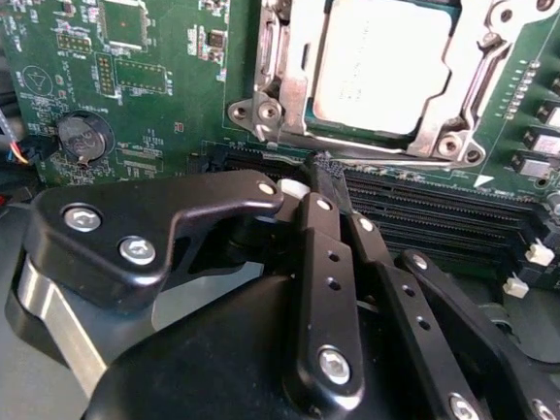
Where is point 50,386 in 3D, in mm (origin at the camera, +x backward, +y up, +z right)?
(-125, -57, -73)

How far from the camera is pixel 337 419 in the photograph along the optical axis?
0.06 meters

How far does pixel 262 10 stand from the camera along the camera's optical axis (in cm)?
12.5

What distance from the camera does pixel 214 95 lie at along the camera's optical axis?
0.494ft

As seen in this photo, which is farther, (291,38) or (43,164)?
(43,164)

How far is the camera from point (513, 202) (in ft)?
0.52

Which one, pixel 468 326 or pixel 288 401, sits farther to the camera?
pixel 468 326

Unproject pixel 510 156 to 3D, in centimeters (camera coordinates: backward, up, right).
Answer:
(-14.8, 2.1, 9.1)

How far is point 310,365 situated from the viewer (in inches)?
2.45

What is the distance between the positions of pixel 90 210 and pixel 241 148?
9.2 centimetres

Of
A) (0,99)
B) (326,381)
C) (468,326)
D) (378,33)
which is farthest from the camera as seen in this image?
(0,99)

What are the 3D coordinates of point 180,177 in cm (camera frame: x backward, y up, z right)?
(-9.9, 0.8, -2.5)

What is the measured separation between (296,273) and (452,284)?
52 mm

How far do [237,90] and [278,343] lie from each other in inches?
4.15

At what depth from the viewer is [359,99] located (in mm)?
135

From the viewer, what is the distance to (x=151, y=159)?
0.17 meters

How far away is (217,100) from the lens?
5.96 inches

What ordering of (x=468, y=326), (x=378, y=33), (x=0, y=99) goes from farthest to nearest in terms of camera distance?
(x=0, y=99) > (x=378, y=33) > (x=468, y=326)

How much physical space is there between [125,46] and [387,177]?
0.12m

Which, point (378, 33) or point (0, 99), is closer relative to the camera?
point (378, 33)

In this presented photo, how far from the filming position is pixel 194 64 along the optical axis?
144 mm

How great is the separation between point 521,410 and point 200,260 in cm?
8.3

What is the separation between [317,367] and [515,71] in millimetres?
125
